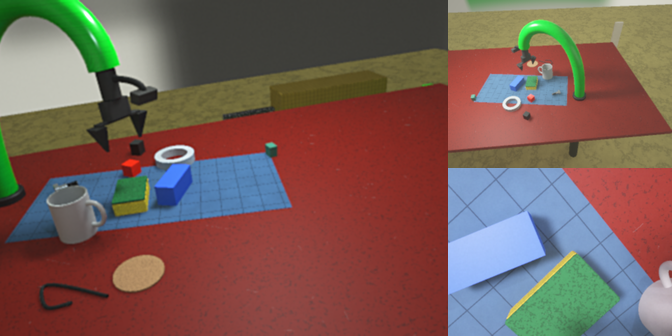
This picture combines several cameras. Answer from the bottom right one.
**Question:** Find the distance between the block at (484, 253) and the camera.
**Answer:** Roughly 19.8cm

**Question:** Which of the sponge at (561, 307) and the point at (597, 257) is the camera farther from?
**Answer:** The point at (597, 257)

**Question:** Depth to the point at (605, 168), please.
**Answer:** Roughly 24.5cm

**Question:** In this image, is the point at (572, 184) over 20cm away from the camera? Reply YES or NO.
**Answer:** YES

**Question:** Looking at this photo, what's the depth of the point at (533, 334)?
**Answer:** Roughly 22.3cm

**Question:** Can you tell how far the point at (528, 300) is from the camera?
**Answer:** Roughly 21.9cm

